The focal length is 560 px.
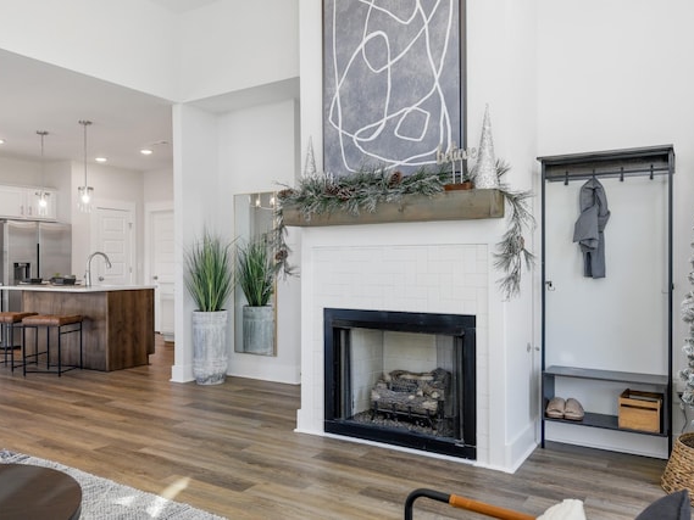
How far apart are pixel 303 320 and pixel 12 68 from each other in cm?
320

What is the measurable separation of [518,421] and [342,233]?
1.63 metres

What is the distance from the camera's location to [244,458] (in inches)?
132

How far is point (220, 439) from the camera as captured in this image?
3717 mm

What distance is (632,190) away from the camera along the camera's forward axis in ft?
11.7

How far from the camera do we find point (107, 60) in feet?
15.9

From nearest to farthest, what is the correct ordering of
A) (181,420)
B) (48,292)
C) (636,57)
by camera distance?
(636,57), (181,420), (48,292)

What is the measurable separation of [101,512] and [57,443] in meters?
1.25

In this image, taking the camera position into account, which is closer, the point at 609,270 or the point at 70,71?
the point at 609,270

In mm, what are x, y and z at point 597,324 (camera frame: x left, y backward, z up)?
(-1624, -3670, -420)

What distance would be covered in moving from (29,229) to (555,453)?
751 centimetres

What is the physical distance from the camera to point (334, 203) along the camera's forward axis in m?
3.59

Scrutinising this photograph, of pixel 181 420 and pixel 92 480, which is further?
pixel 181 420

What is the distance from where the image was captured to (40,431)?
3876 millimetres

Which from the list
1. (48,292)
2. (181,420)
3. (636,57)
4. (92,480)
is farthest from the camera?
(48,292)

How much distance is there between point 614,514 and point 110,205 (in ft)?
27.8

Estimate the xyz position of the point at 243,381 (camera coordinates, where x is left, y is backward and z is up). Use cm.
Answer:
(102, -553, -120)

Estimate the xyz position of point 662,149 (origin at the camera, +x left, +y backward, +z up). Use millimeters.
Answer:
(-1807, -3237, 635)

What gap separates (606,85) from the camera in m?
3.60

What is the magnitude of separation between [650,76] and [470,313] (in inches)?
72.7

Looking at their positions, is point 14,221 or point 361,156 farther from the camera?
point 14,221

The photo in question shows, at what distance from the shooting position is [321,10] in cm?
389

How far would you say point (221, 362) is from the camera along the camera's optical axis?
548cm
